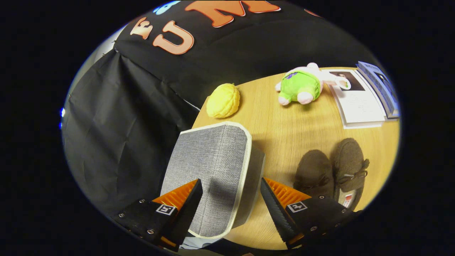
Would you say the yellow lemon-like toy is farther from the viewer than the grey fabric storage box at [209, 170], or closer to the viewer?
Farther.

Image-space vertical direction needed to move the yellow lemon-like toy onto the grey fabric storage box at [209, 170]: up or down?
Down.

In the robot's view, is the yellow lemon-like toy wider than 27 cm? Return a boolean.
False

